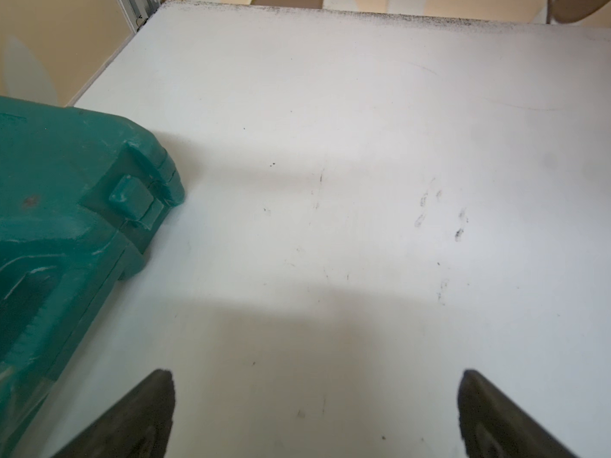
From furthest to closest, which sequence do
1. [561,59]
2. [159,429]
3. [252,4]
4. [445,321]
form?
1. [252,4]
2. [561,59]
3. [445,321]
4. [159,429]

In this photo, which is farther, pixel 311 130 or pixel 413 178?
pixel 311 130

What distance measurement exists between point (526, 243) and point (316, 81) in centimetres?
20.7

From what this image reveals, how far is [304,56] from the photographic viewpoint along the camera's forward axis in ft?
0.935

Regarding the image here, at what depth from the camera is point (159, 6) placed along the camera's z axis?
0.378 meters

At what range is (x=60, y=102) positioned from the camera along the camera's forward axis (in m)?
0.314

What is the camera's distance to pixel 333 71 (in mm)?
271

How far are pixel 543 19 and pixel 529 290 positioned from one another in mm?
352

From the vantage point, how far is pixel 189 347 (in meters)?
0.151

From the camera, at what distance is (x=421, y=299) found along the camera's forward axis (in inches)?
6.23

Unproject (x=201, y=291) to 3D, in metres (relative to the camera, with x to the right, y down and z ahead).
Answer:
(-0.058, 0.033, 0.166)

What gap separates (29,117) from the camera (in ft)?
0.533

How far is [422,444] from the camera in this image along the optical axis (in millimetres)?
127

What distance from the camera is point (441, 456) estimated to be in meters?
0.125

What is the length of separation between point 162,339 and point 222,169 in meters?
0.111

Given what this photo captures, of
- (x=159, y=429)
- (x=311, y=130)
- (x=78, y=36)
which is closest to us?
(x=159, y=429)

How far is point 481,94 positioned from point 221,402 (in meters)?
0.292

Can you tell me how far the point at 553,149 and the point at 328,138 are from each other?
172 millimetres

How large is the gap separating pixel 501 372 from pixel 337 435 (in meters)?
0.085

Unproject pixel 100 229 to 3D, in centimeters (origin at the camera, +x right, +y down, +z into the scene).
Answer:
(-9.3, 0.0, 13.4)

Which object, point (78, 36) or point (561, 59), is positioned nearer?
point (561, 59)

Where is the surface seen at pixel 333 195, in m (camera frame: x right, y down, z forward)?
(0.020, -0.022, 0.196)
